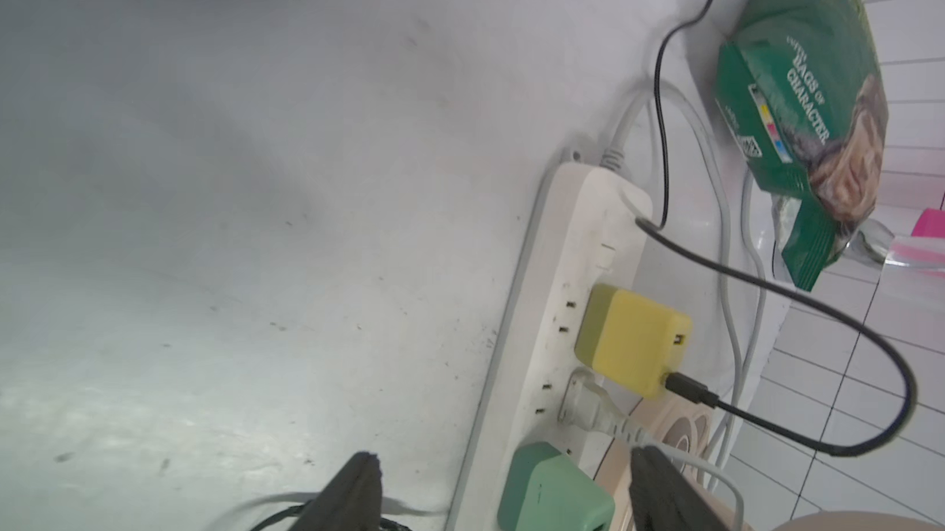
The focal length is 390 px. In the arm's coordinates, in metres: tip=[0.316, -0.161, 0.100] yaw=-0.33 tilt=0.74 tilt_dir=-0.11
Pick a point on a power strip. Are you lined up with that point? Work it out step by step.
Power strip: at (578, 257)
Where the gripper would land if lowered straight down: (345, 327)
Error right in the picture ≈ 0.115 m
Error up in the picture ≈ 0.007 m
Picture right, in the arm's axes = (cos(yaw), sin(yaw)) = (cos(-0.33), sin(-0.33)) = (0.946, -0.324)
Picture up, in the arm's axes = (-sin(yaw), cos(yaw)) = (0.324, 0.946)
Move = error right × picture right + error up × picture up = 0.115 × (0.946, -0.324) + 0.007 × (0.324, 0.946) = (0.111, -0.031) m
New position = tip + move = (0.316, -0.161) + (0.111, -0.031) = (0.427, -0.192) m
Length of the move = √(0.111² + (-0.031)²) = 0.115 m
Lined up (within 0.02 m)? 0.115 ≥ 0.02, so no
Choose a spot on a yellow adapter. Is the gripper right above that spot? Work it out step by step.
Yellow adapter: at (631, 343)
Where the gripper would land if lowered straight down: (345, 327)
Error right in the picture ≈ 0.120 m
Error up in the picture ≈ -0.029 m
Picture right, in the arm's axes = (cos(yaw), sin(yaw)) = (cos(-0.33), sin(-0.33)) = (0.946, -0.324)
Picture up, in the arm's axes = (-sin(yaw), cos(yaw)) = (0.324, 0.946)
Move = error right × picture right + error up × picture up = 0.120 × (0.946, -0.324) + (-0.029) × (0.324, 0.946) = (0.104, -0.066) m
New position = tip + move = (0.316, -0.161) + (0.104, -0.066) = (0.420, -0.227) m
Length of the move = √(0.104² + (-0.066)²) = 0.123 m
Lined up (within 0.02 m)? 0.123 ≥ 0.02, so no
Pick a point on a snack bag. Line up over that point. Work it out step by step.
Snack bag: at (805, 95)
Where the gripper would land if lowered straight down: (345, 327)
Error right in the picture ≈ 0.259 m
Error up in the picture ≈ 0.082 m
Picture right, in the arm's axes = (cos(yaw), sin(yaw)) = (cos(-0.33), sin(-0.33)) = (0.946, -0.324)
Picture up, in the arm's axes = (-sin(yaw), cos(yaw)) = (0.324, 0.946)
Move = error right × picture right + error up × picture up = 0.259 × (0.946, -0.324) + 0.082 × (0.324, 0.946) = (0.272, -0.006) m
New position = tip + move = (0.316, -0.161) + (0.272, -0.006) = (0.588, -0.167) m
Length of the move = √(0.272² + (-0.006)²) = 0.272 m
Already lined up (within 0.02 m)? 0.272 ≥ 0.02, so no
